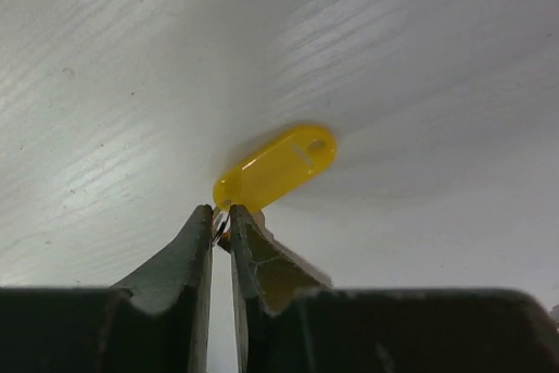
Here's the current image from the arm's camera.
In gripper-forward terms, how far away is the yellow segment from the tips, in cm?
The yellow segment: 1 centimetre.

Please say if the yellow segment is on the left or right of the tool.
For the yellow segment, it's right.

